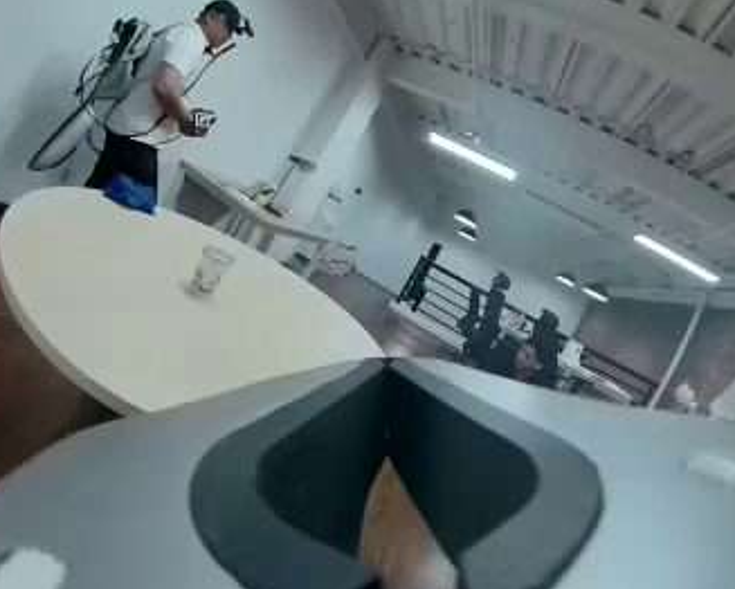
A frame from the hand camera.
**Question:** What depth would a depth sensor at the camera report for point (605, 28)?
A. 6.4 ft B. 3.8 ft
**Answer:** B. 3.8 ft

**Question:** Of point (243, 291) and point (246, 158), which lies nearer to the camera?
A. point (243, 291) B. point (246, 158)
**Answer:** A. point (243, 291)

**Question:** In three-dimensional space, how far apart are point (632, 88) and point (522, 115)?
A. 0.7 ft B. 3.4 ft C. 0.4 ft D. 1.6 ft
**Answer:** B. 3.4 ft

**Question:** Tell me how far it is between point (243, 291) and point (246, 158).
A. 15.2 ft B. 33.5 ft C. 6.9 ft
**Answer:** C. 6.9 ft

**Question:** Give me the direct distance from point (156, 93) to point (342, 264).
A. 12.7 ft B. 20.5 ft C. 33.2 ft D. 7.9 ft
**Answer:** A. 12.7 ft

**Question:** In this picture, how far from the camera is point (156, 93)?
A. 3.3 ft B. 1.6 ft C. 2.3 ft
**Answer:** A. 3.3 ft

